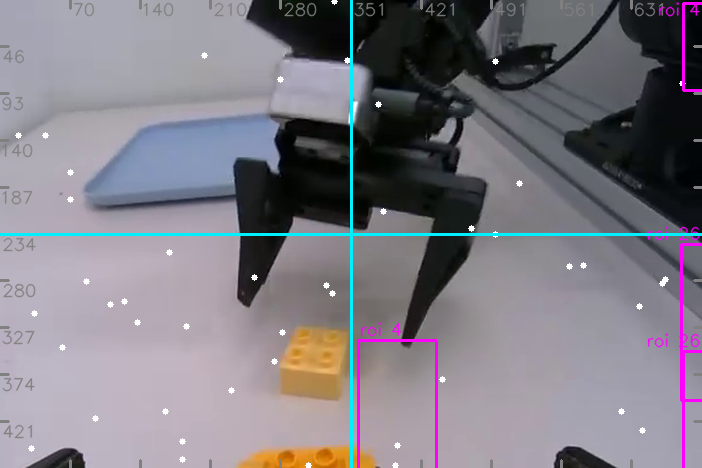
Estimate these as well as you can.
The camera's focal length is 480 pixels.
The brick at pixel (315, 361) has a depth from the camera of 25.0 cm.
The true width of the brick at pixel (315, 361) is 3.4 cm.
